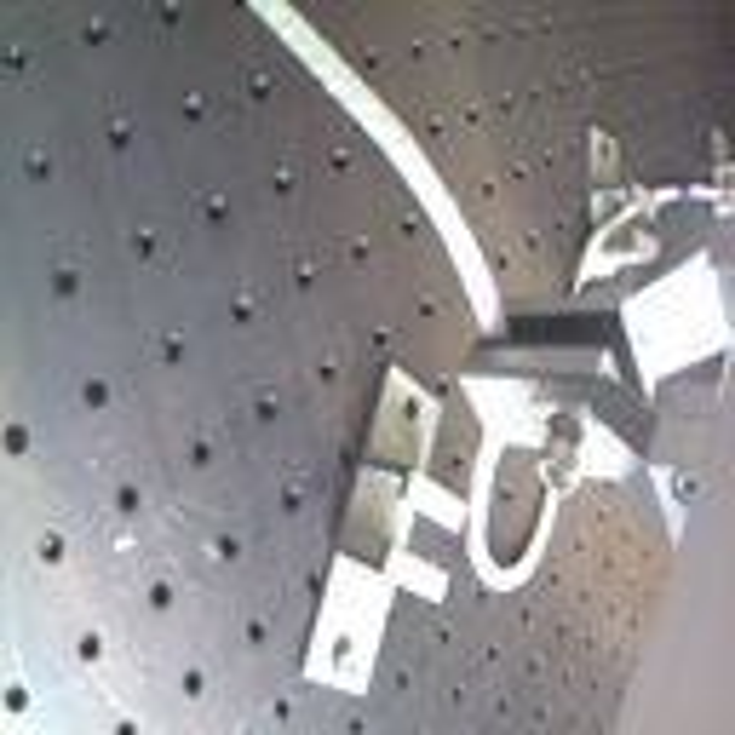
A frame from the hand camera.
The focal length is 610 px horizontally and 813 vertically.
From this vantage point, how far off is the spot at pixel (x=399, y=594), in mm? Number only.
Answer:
224
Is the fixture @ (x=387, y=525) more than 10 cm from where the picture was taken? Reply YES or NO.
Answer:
YES.
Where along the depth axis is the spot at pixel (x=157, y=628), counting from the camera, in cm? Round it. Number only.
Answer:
17
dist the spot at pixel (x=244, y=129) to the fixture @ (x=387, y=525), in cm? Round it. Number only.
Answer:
11
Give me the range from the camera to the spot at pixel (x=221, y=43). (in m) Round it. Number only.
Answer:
0.18
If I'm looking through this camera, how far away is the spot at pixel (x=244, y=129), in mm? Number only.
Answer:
186
